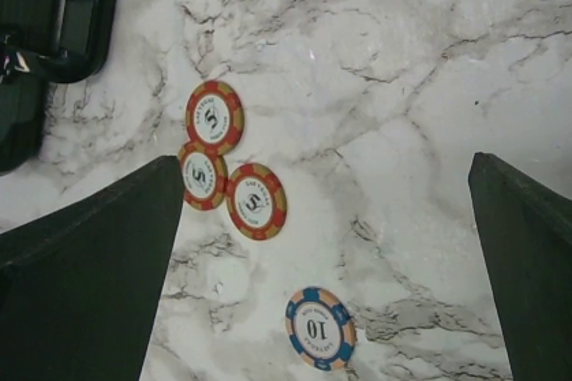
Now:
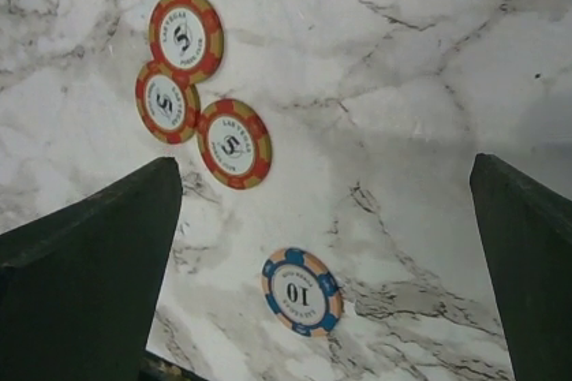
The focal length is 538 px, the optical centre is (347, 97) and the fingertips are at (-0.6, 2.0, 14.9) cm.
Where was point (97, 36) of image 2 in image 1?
[144, 129]
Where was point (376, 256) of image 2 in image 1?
[377, 280]
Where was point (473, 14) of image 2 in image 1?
[424, 64]
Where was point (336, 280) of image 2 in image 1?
[348, 310]
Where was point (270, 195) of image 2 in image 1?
[288, 241]
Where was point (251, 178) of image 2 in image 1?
[271, 228]
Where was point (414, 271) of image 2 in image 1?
[409, 287]
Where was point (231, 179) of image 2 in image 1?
[255, 232]
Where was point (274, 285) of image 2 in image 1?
[296, 325]
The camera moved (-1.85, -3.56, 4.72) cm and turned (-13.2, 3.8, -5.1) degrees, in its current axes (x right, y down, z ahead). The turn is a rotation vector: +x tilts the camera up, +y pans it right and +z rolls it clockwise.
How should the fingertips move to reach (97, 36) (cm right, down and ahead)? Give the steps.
Same point in image 1: (144, 129)
Lens distortion: small
Corrected for the turn = (144, 129) rotated by (13.2, -3.8, 5.1) degrees = (102, -17)
Parallax in y = -17 - 36 = -53 px
Pixels from centre = -17 - 97 = -114 px
Depth = (focal length * move down - pixels from centre * move ahead) / parallax = (538 * (-3.56) - (-114) * 4.72) / (-53) = (-1915.28 - (-538.08)) / (-53) = -1377.2 / (-53) = 26.0 cm
Right of the camera = (x - centre x) * depth / focal length = (97 - 347) * 26.0 / 538 = -12.1 cm
Down from the camera = (y - centre y) * depth / focal length = (36 - 97) * 26.0 / 538 = -2.9 cm
From the fingertips = (right, down, depth) - fingertips = (-12.1, -2.9, 26.0) - (-0.6, 2.0, 14.9) = (-11.5, -4.9, 11.1) cm
Between the fingers? no
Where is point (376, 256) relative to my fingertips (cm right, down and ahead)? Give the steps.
Same point in image 1: (377, 280)
Lens distortion: small
Corrected for the turn = (377, 280) rotated by (13.2, -3.8, 5.1) degrees = (330, 150)
Parallax in y = 150 - 256 = -106 px
Pixels from centre = 150 - 97 = 53 px
Depth = (focal length * move down - pixels from centre * move ahead) / parallax = (538 * (-3.56) - 53 * 4.72) / (-106) = (-1915.28 - 250.16) / (-106) = -2165.44 / (-106) = 20.4 cm
Right of the camera = (x - centre x) * depth / focal length = (376 - 347) * 20.4 / 538 = 1.1 cm
Down from the camera = (y - centre y) * depth / focal length = (256 - 97) * 20.4 / 538 = 6.0 cm
From the fingertips = (right, down, depth) - fingertips = (1.1, 6.0, 20.4) - (-0.6, 2.0, 14.9) = (1.7, 4.0, 5.5) cm
Between the fingers? no
